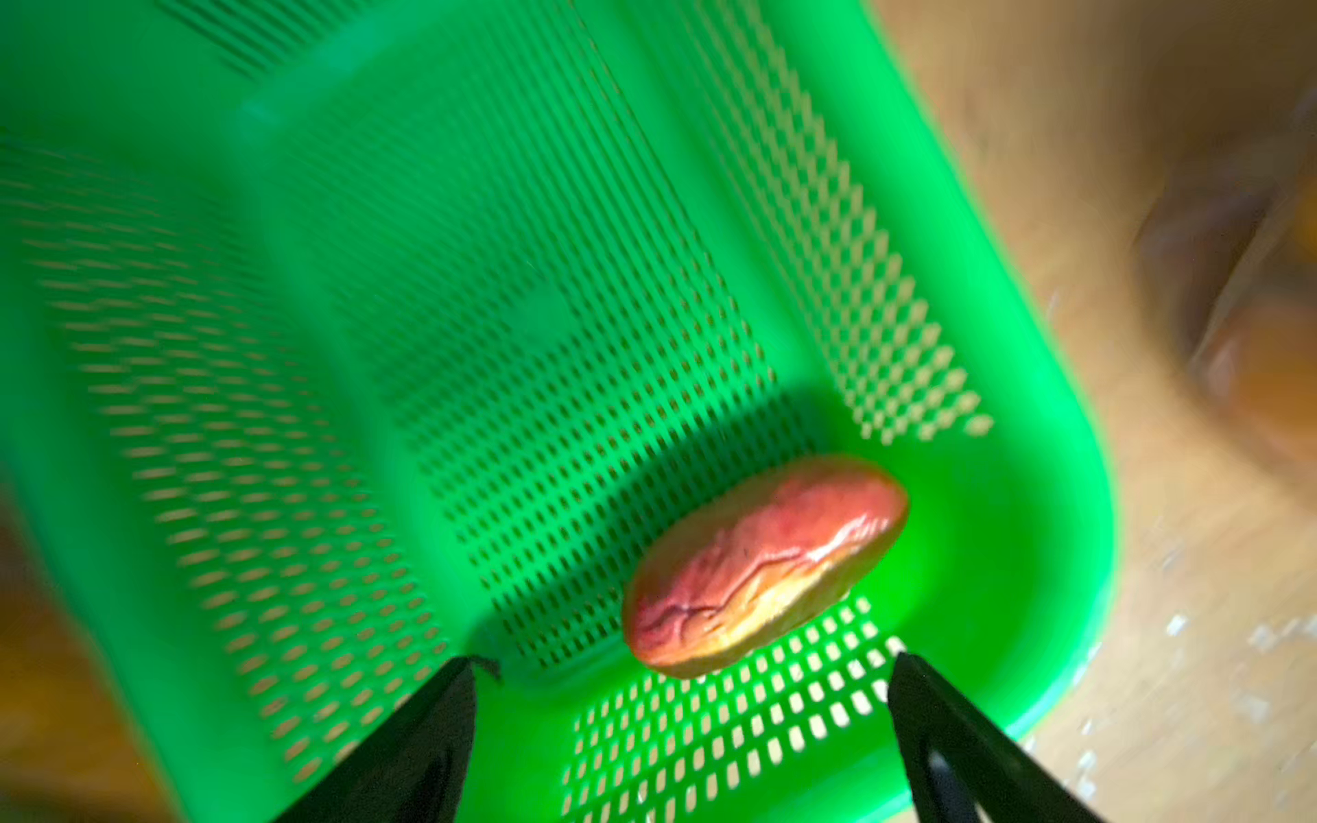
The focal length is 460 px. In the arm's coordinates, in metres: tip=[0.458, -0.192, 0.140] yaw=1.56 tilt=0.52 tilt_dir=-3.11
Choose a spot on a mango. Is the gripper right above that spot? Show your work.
Mango: at (763, 563)
Spot straight below the gripper: (680, 569)
Gap right in the picture ~ 0.030 m
Gap up in the picture ~ 0.003 m
Picture right, in the arm's axes = (cos(yaw), sin(yaw)) = (cos(1.56), sin(1.56)) = (0.011, 1.000)
Picture up, in the arm's axes = (-sin(yaw), cos(yaw)) = (-1.000, 0.011)
Move = gap right * picture right + gap up * picture up = 0.030 * (0.011, 1.000) + 0.003 * (-1.000, 0.011) = (-0.003, 0.030) m
New position = tip + move = (0.458, -0.192) + (-0.003, 0.030) = (0.455, -0.162) m
Length of the move = sqrt((-0.003)**2 + 0.030**2) = 0.030 m
Lined up (within 0.02 m)? 0.030 >= 0.02, so no
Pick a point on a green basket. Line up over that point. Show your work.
Green basket: at (1033, 499)
Spot straight below the gripper: (680, 569)
Gap right in the picture ~ 0.096 m
Gap up in the picture ~ 0.030 m
Picture right, in the arm's axes = (cos(yaw), sin(yaw)) = (cos(1.56), sin(1.56)) = (0.011, 1.000)
Picture up, in the arm's axes = (-sin(yaw), cos(yaw)) = (-1.000, 0.011)
Move = gap right * picture right + gap up * picture up = 0.096 * (0.011, 1.000) + 0.030 * (-1.000, 0.011) = (-0.029, 0.096) m
New position = tip + move = (0.458, -0.192) + (-0.029, 0.096) = (0.429, -0.096) m
Length of the move = sqrt((-0.029)**2 + 0.096**2) = 0.100 m
Lined up already (within 0.02 m)? 0.100 >= 0.02, so no
